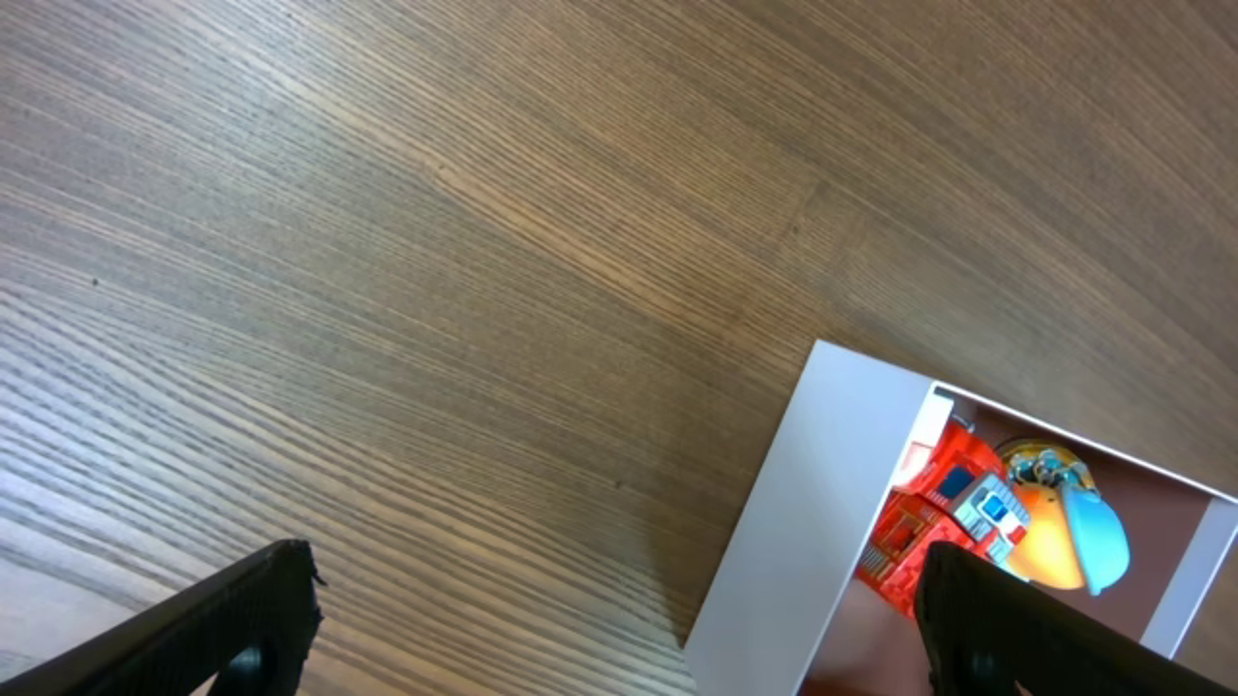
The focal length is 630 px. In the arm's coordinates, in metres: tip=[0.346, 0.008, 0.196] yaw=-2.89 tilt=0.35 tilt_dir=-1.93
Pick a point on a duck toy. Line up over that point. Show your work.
Duck toy: at (1055, 532)
Where the gripper would land: (528, 345)
Error right in the picture ≈ 0.235 m
Error up in the picture ≈ -0.081 m
Picture right, in the arm's axes = (cos(yaw), sin(yaw)) = (cos(-2.89), sin(-2.89)) = (-0.969, -0.249)
Picture up, in the arm's axes = (-sin(yaw), cos(yaw)) = (0.249, -0.969)
Move = error right × picture right + error up × picture up = 0.235 × (-0.969, -0.249) + (-0.081) × (0.249, -0.969) = (-0.248, 0.020) m
New position = tip + move = (0.346, 0.008) + (-0.248, 0.020) = (0.098, 0.028) m
Length of the move = √((-0.248)² + 0.020²) = 0.249 m
Lined up to begin with (within 0.02 m)? 0.249 ≥ 0.02, so no
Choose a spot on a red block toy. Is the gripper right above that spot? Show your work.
Red block toy: at (950, 522)
Where the gripper would land: (528, 345)
Error right in the picture ≈ 0.183 m
Error up in the picture ≈ -0.074 m
Picture right, in the arm's axes = (cos(yaw), sin(yaw)) = (cos(-2.89), sin(-2.89)) = (-0.969, -0.249)
Picture up, in the arm's axes = (-sin(yaw), cos(yaw)) = (0.249, -0.969)
Move = error right × picture right + error up × picture up = 0.183 × (-0.969, -0.249) + (-0.074) × (0.249, -0.969) = (-0.196, 0.026) m
New position = tip + move = (0.346, 0.008) + (-0.196, 0.026) = (0.150, 0.034) m
Length of the move = √((-0.196)² + 0.026²) = 0.198 m
Lined up (within 0.02 m)? 0.198 ≥ 0.02, so no
